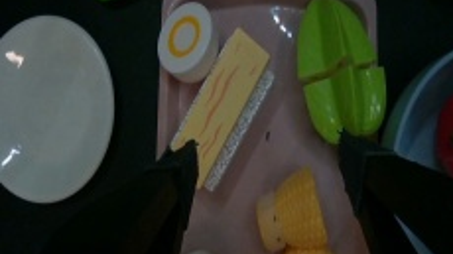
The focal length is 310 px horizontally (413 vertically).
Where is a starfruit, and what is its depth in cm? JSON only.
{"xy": [339, 65], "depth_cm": 19.0}
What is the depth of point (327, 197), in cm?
22.2
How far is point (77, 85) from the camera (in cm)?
24.0
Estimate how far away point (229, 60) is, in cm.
21.3
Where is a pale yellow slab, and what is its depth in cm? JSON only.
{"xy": [223, 105], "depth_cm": 21.1}
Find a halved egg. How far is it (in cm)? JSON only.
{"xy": [188, 38], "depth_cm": 21.1}
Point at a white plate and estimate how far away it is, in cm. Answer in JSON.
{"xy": [52, 105], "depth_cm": 24.1}
